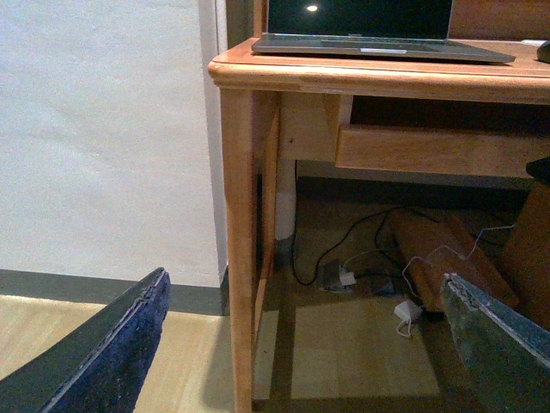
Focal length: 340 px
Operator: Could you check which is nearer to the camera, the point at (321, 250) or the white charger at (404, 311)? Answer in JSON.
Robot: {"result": "white charger at (404, 311)"}
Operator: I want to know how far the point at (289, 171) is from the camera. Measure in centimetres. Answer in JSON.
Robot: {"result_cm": 98.5}
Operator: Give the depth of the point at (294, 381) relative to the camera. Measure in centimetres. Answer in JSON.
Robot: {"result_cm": 83.2}
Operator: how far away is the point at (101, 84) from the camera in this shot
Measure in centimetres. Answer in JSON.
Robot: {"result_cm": 66.2}
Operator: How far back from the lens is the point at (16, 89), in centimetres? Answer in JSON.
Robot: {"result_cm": 68.1}
